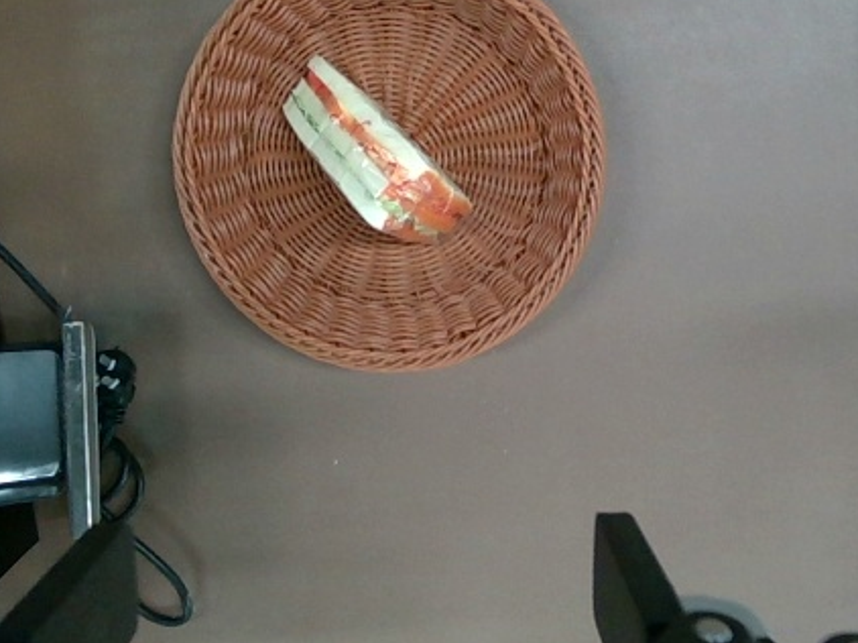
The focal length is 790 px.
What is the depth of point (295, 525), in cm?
62.8
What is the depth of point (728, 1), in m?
0.586
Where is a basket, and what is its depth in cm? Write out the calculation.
Location: (234, 218)
Edges: (173, 155), (604, 155)
Size in the image = 604 - 173 = 431 px
True size ≈ 29.3 cm
Depth = focal length * true size / size in the image = 790 * 29.3 / 431 = 53.7 cm
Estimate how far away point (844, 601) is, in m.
0.654
